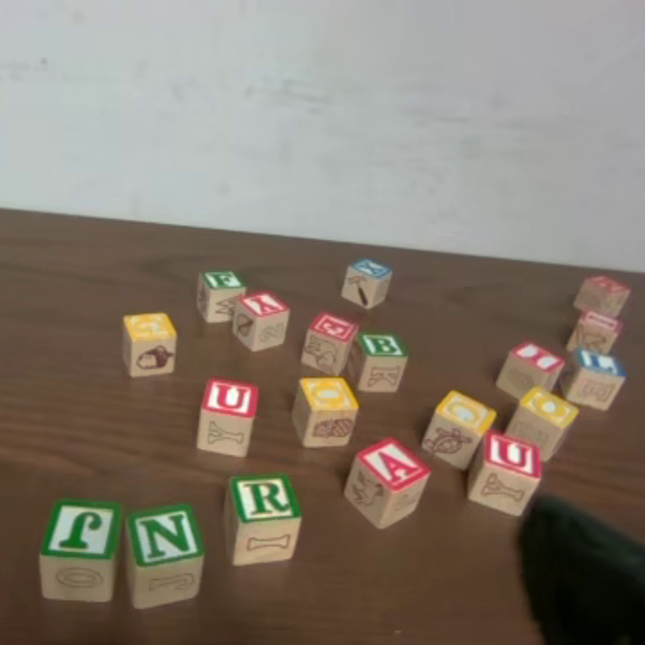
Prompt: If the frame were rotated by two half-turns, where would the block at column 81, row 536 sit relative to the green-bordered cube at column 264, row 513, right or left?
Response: left

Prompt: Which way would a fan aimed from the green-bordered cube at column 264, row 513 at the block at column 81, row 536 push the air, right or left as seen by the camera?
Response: left

